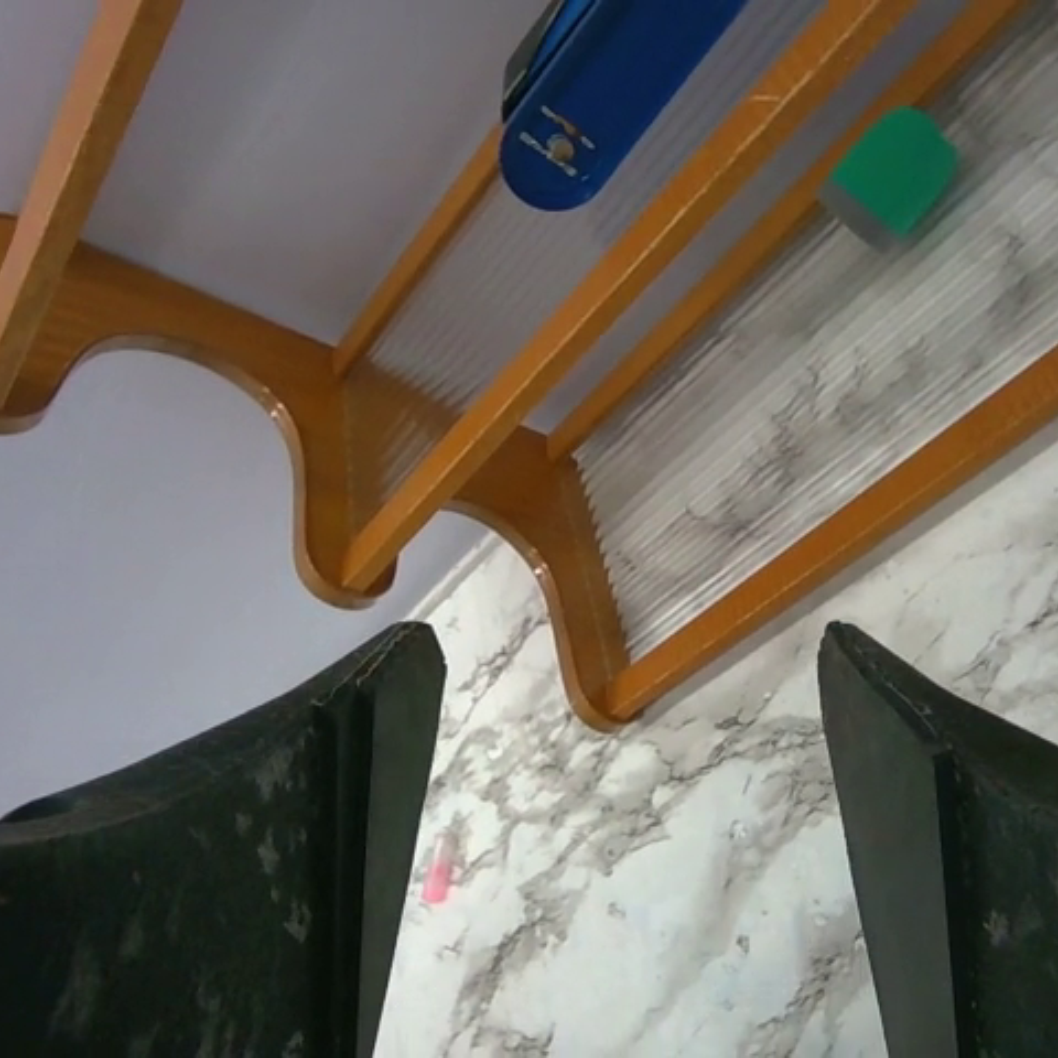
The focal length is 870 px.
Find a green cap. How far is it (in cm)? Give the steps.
Location: (895, 173)
Edge pixels: (857, 143), (932, 210)
Size in pixels = sqrt((932 - 857)^2 + (210 - 143)^2) = 101 px
Real size: about 4.3 cm
Depth = focal length * real size / size in pixels = 870 * 4.3 / 101 = 37.0 cm
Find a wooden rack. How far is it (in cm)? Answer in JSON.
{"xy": [984, 441], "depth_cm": 31.3}
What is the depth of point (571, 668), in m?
0.421
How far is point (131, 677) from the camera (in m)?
0.613
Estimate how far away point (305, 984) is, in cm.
9.3
